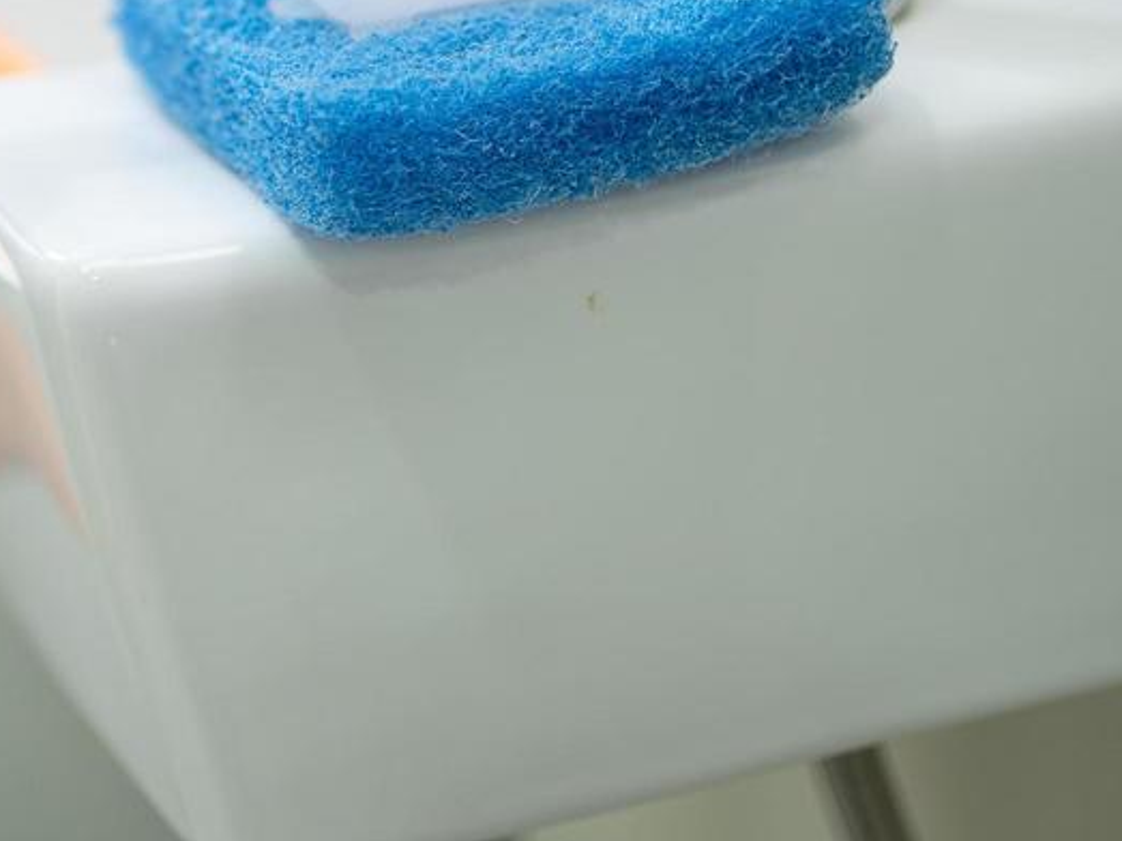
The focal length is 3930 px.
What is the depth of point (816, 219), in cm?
67.6
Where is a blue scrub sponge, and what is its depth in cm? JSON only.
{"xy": [511, 58], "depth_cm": 65.5}
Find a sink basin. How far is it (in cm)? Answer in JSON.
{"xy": [668, 352], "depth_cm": 67.6}
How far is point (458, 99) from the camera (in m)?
0.644
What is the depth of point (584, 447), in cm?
67.6
